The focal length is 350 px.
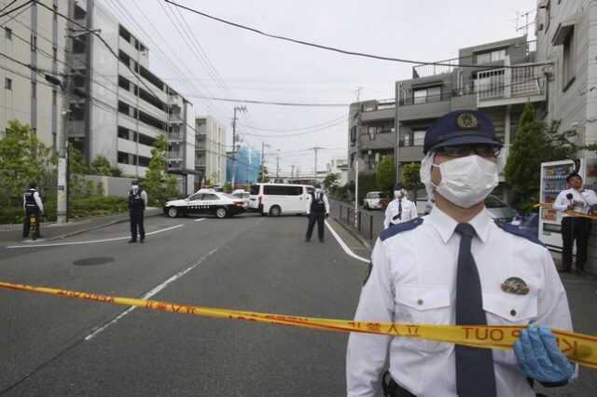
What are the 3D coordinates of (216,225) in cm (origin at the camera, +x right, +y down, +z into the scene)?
(-341, 115, 1480)

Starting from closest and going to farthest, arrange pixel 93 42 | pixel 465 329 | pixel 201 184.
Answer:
pixel 465 329 < pixel 93 42 < pixel 201 184

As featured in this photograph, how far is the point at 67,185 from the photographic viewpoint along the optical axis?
555 inches

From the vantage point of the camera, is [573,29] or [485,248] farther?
[573,29]

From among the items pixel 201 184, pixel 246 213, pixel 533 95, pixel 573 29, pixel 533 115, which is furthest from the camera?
pixel 201 184

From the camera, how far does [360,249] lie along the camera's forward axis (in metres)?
9.38

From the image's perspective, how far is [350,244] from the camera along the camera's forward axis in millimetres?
10188

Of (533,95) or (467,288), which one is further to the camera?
(533,95)

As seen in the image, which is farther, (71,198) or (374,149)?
(374,149)

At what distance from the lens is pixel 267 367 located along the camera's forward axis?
2.97 m

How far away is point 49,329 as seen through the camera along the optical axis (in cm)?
372

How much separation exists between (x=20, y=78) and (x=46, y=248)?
2116 centimetres

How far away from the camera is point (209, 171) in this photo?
68750 millimetres

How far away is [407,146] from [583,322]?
25.3 metres

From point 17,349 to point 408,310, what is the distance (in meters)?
3.68

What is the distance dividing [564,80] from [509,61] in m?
11.9

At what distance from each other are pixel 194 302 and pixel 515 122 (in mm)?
22785

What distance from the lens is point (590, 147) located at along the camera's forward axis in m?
7.23

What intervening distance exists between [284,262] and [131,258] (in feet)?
10.9

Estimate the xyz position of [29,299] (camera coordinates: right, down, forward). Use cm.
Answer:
(-358, 135, 472)

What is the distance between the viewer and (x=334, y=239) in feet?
36.5

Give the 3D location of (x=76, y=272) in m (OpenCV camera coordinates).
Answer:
(-3.96, 1.32, 6.31)

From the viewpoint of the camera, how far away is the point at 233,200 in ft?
63.3
